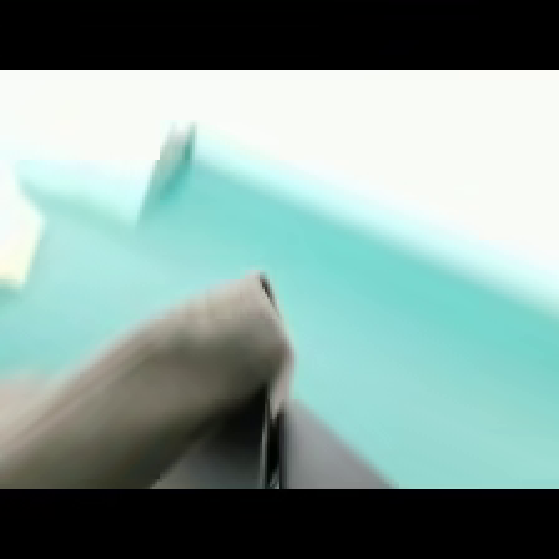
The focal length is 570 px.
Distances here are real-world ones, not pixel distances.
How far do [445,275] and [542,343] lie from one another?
17.0 centimetres

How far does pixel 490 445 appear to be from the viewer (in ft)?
2.185

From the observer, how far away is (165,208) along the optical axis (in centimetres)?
94.8

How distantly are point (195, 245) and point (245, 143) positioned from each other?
288mm

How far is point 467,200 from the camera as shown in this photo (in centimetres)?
96.0

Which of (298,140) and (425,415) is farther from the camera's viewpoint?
(298,140)

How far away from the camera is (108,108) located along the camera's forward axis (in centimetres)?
97.0

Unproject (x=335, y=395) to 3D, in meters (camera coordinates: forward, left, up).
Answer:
(0.693, -0.112, -0.103)

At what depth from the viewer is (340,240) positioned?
933 mm

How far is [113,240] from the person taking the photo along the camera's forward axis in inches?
34.51

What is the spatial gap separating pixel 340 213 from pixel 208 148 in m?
0.278

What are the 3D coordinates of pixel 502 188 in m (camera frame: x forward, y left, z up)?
(0.923, -0.418, 0.196)

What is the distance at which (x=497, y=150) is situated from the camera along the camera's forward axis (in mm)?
893

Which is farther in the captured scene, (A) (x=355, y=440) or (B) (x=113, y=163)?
(B) (x=113, y=163)

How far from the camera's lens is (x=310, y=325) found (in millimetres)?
779

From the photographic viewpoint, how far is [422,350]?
77.0 centimetres

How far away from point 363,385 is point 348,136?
47.5 centimetres

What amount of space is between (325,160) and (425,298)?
1.073 ft

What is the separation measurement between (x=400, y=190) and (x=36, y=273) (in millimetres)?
619

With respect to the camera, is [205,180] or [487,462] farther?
[205,180]

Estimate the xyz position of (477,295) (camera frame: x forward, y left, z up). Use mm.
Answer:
(870, -357, 22)
